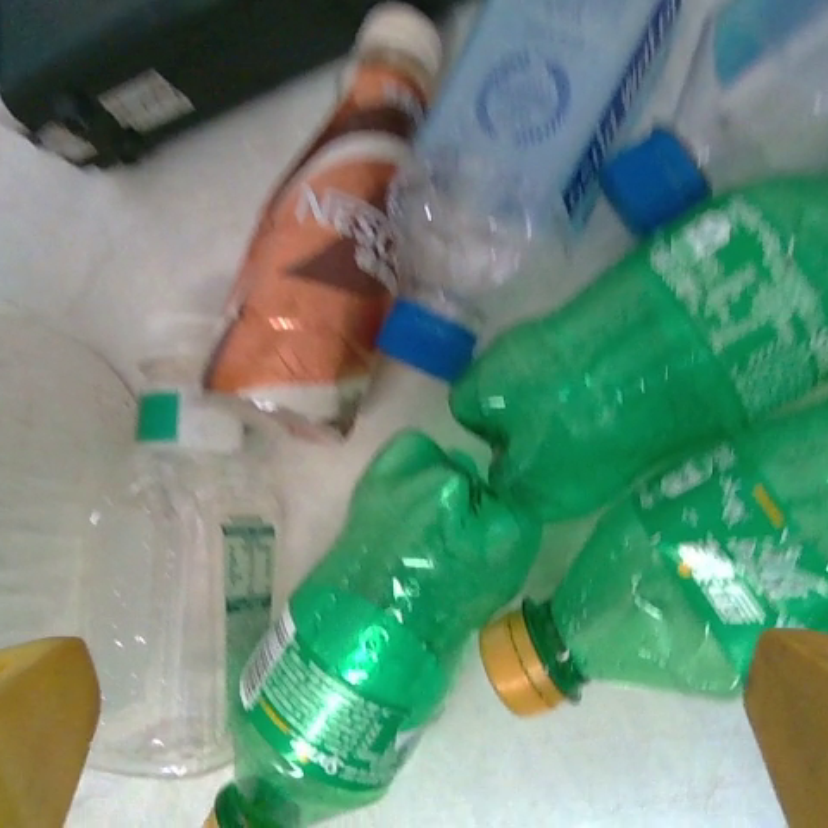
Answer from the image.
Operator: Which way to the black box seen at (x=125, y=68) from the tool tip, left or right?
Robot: Left.
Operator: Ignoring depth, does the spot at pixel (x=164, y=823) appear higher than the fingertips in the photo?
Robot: No.
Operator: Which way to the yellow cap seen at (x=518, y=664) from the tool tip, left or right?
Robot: Right.
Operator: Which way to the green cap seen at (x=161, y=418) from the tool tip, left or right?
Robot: Left.
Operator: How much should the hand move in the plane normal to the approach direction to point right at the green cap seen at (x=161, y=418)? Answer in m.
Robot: Left: 0.094 metres and down: 0.038 metres.
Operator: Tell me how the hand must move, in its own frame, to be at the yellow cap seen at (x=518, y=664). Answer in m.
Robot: Right: 0.029 metres, down: 0.074 metres and forward: 0.072 metres.
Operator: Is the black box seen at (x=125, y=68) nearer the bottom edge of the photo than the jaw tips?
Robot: No.
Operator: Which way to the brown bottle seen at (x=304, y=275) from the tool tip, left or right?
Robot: Left.
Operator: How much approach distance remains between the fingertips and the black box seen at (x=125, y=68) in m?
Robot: 0.235 metres.
